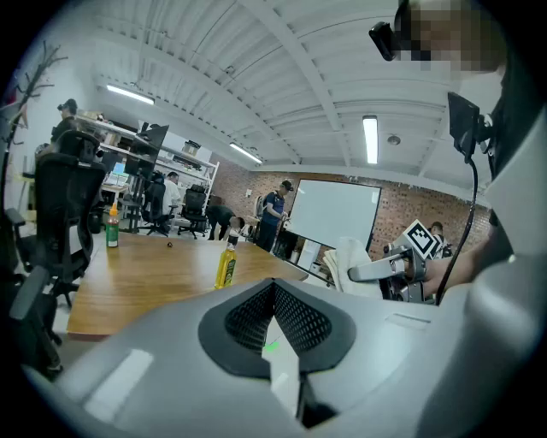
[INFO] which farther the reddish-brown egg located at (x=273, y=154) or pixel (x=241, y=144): not in the image
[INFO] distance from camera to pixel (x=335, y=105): 5 feet
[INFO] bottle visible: yes
